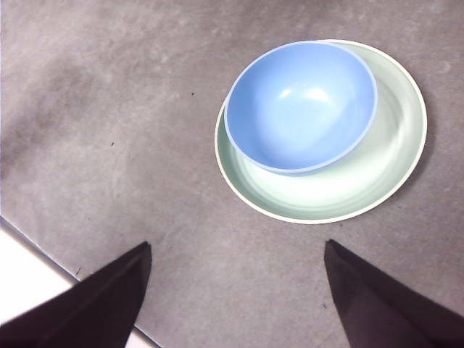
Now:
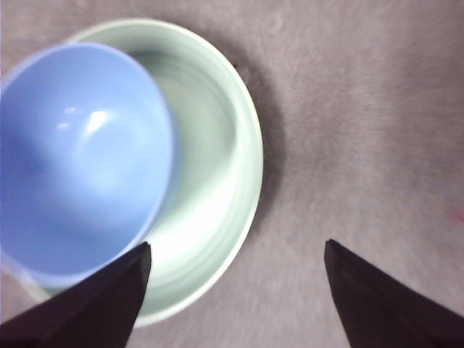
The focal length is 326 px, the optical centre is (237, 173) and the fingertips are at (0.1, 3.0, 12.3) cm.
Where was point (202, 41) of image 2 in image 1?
[392, 60]
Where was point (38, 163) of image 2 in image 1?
[252, 109]
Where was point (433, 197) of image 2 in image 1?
out of view
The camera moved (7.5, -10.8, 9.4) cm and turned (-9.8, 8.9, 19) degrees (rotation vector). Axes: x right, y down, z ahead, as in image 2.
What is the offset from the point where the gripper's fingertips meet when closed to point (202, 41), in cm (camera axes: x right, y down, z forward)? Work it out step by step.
Same point in image 1: (392, 60)
Lens distortion: small
Without the rotation = (392, 60) rotated by (9.8, -8.9, -19) degrees = (290, -37)
Shift in x = 290 − 202 = 88 px
Pixels from centre = 290 − 237 = 53 px
Depth = (focal length × move right − pixels from centre × move ahead) / shift = (326 × 7.5 − 53 × 9.4) / 88 = (2445 − 498.2) / 88 = 1946.8 / 88 = 22.1 cm
Right of the camera = (x − centre x) × depth / focal length = (202 − 237) × 22.1 / 326 = -2.4 cm
Down from the camera = (y − centre y) × depth / focal length = (41 − 173) × 22.1 / 326 = -8.9 cm
From the fingertips = (right, down, depth) − fingertips = (-2.4, -8.9, 22.1) − (0.1, 3.0, 12.3) = (-2.5, -11.9, 9.8) cm
If I closed now, would that point be between the fingertips? no
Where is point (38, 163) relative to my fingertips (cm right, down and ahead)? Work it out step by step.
Same point in image 1: (252, 109)
Lens distortion: small
Without the rotation = (252, 109) rotated by (9.8, -8.9, -19) degrees = (169, 56)
Shift in x = 169 − 38 = 131 px
Pixels from centre = 169 − 237 = -68 px
Depth = (focal length × move right − pixels from centre × move ahead) / shift = (326 × 7.5 − (-68) × 9.4) / 131 = (2445 − (-639.2)) / 131 = 3084.2 / 131 = 23.5 cm
Right of the camera = (x − centre x) × depth / focal length = (38 − 237) × 23.5 / 326 = -14.3 cm
Down from the camera = (y − centre y) × depth / focal length = (163 − 173) × 23.5 / 326 = -0.7 cm
From the fingertips = (right, down, depth) − fingertips = (-14.3, -0.7, 23.5) − (0.1, 3.0, 12.3) = (-14.4, -3.7, 11.2) cm
If I closed now, would that point be between the fingertips? no
